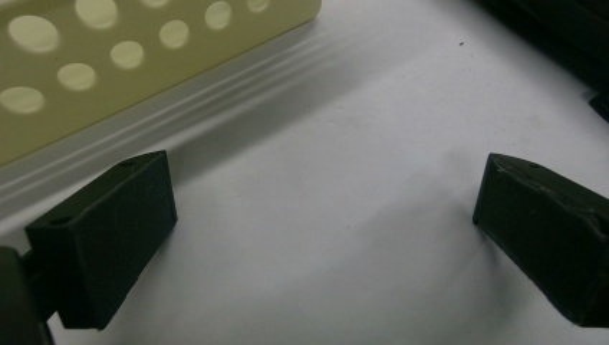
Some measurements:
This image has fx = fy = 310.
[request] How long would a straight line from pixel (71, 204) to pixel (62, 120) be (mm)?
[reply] 55
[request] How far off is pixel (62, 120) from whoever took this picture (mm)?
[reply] 98
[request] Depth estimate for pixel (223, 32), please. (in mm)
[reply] 105
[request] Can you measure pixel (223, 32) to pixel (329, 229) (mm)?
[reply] 74
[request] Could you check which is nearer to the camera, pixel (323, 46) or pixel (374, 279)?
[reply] pixel (374, 279)
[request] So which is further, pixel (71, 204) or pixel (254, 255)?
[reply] pixel (254, 255)
